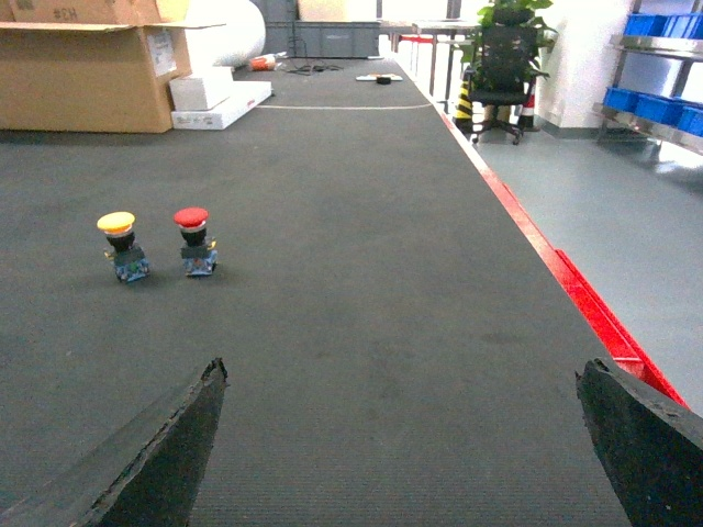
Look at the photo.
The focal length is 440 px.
Of the point at [517, 212] and the point at [454, 395], the one farther from the camera is the point at [517, 212].
The real-world distance between the point at [165, 144] and the point at [511, 212] is approximately 82 cm.
The estimated depth of the point at [511, 212] from the camera is 74 cm.
The z-distance from the camera to the point at [303, 149] is 103 cm.
The depth of the point at [165, 144] is 106 cm.
The estimated depth of the point at [158, 238] from the camera is 63 cm.
The camera depth at the point at [562, 289] is 53 cm.
The point at [454, 395] and the point at [562, 289] are 24 cm apart.
